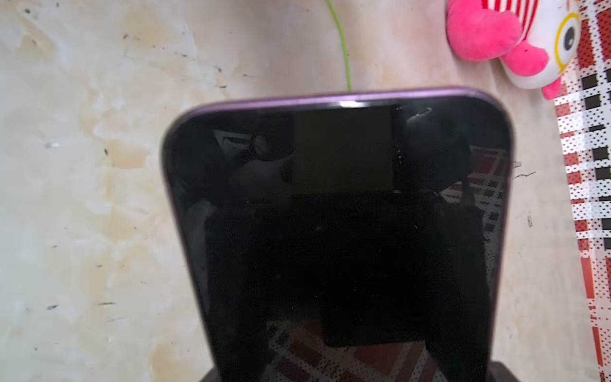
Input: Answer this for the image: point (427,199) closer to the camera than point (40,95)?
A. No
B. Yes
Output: B
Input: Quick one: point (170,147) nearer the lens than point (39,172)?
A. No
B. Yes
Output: B
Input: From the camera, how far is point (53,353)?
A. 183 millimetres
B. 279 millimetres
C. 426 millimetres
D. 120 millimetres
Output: A
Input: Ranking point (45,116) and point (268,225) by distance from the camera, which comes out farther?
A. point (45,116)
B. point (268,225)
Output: A
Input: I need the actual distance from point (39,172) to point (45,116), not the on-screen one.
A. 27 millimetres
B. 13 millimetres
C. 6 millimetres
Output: A
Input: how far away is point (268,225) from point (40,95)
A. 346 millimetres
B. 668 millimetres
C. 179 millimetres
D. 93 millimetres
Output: C
